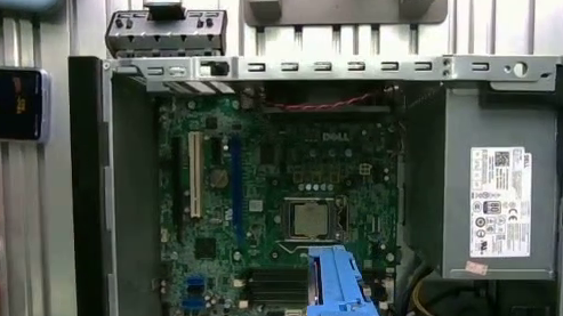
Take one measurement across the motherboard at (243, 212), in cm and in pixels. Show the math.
Real size ≈ 24.4 cm
Edges: (161, 214), (397, 210)
Size in pixels = √((397 - 161)² + (214 - 210)²) = 236 px
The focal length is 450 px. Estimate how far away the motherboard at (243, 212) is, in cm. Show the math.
Distance = focal length · real size / size in pixels = 450 · 24.4 / 236 = 46.5 cm
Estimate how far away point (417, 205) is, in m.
0.410
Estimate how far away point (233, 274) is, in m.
0.469
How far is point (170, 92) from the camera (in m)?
0.447
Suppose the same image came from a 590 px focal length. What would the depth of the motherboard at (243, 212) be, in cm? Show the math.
Distance = focal length · real size / size in pixels = 590 · 24.4 / 236 = 61.0 cm
